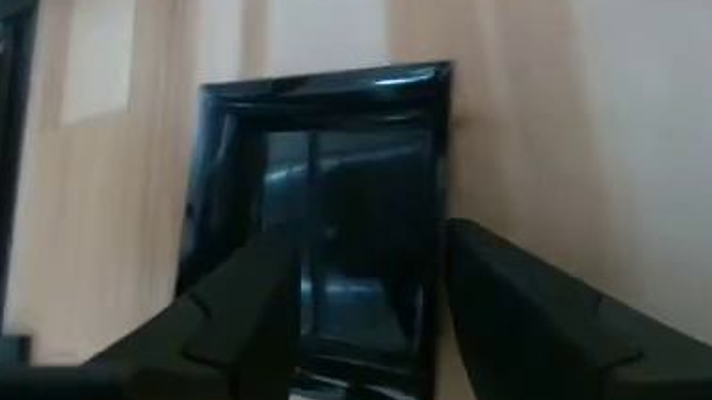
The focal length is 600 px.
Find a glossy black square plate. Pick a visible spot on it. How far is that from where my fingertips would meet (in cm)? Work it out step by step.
Where the fingertips would meet: pixel (381, 241), depth ≈ 10.9 cm
Glossy black square plate: pixel (322, 146), depth ≈ 12.9 cm
Forward = object depth - fingertip depth = 12.9 - 10.9 = 2.0 cm
Right of the fingertips ≈ -1.1 cm
Down from the fingertips ≈ -1.7 cm
Total distance = √(forward² + right² + down²) = √(2.0² + (-1.1)² + (-1.7)²) = 2.8 cm
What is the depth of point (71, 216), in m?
0.208
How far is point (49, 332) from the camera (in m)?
0.204
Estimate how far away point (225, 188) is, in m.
0.137
